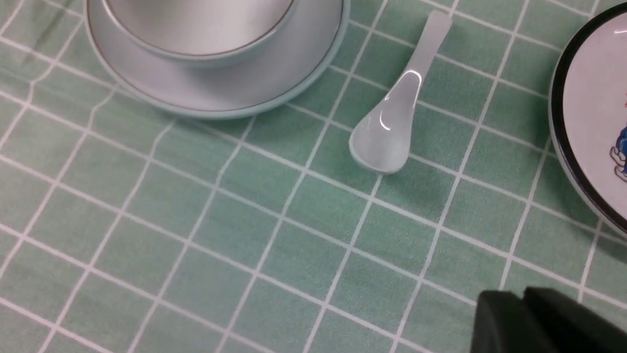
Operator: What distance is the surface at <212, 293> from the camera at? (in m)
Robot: about 0.332 m
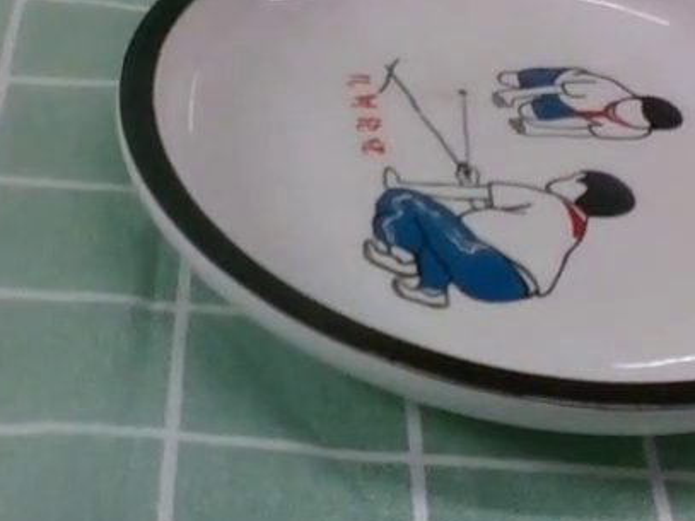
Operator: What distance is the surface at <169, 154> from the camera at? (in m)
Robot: about 0.338 m
